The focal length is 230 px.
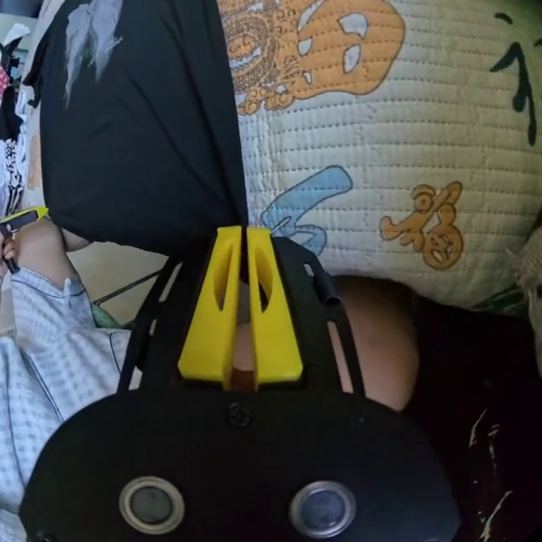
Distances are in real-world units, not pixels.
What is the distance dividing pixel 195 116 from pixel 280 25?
0.102 meters

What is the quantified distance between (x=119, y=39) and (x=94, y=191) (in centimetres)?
21.1

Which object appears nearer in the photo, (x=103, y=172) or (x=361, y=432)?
(x=361, y=432)

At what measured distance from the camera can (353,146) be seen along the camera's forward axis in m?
0.127

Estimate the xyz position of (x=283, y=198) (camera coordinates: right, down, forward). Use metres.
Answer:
(0.010, -0.050, 0.157)

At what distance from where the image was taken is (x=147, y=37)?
144 millimetres

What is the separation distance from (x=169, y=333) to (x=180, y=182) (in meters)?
0.173

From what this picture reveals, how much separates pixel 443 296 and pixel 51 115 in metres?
0.645

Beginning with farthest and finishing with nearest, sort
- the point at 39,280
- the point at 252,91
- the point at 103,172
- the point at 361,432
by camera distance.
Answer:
1. the point at 39,280
2. the point at 103,172
3. the point at 252,91
4. the point at 361,432

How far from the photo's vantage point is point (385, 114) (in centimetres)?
11.2

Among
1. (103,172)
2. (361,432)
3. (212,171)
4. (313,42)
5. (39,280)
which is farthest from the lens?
(39,280)

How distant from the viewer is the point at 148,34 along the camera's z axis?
14.3 centimetres

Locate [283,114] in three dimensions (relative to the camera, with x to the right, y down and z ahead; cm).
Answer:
(1.1, -10.5, 13.6)

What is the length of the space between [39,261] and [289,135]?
554 millimetres

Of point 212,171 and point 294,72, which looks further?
point 212,171

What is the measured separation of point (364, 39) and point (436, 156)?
87mm

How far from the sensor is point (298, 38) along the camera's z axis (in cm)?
11.0

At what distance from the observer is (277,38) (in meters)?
0.115

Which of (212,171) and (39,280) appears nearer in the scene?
(212,171)

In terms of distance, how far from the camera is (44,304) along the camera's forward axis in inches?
11.45

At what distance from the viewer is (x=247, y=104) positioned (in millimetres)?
144

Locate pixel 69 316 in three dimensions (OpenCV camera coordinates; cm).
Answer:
(-34.1, 9.3, 30.8)

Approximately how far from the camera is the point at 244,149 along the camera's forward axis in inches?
6.16
